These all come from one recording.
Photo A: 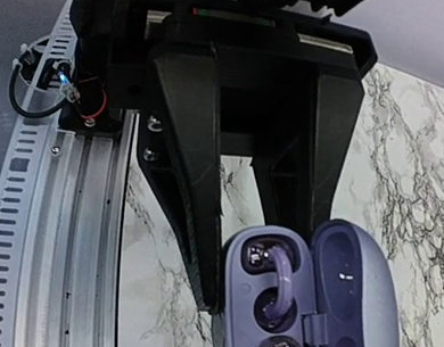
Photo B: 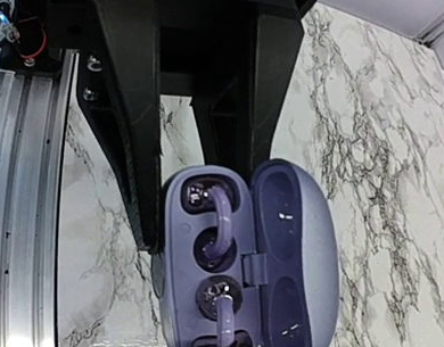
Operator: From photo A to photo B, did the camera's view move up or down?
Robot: Down.
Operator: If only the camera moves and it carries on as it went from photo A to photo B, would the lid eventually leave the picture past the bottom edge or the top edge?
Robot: The top edge.
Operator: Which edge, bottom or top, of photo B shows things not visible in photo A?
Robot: Bottom.
